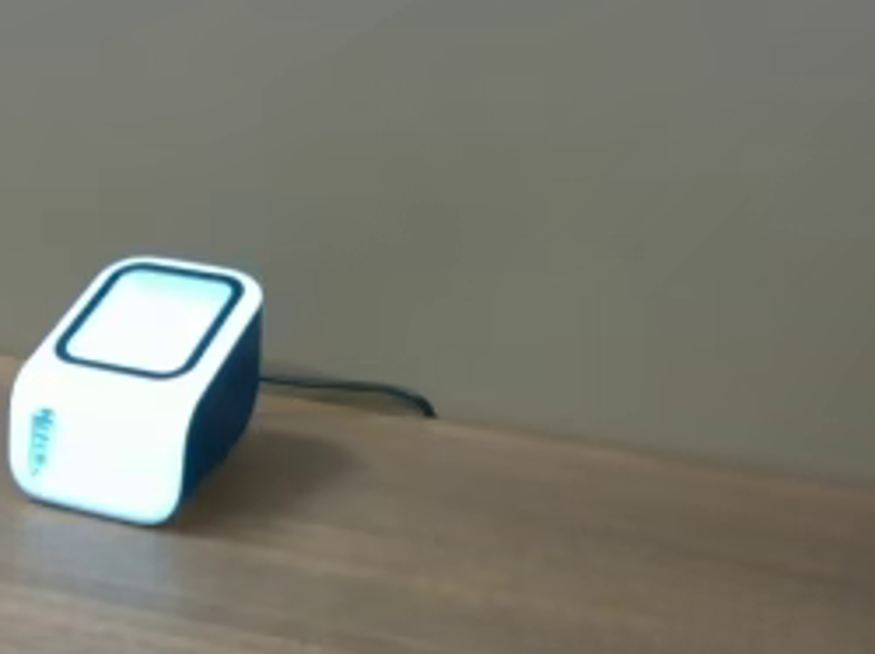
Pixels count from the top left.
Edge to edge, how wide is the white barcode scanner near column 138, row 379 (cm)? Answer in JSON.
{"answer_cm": 10.8}

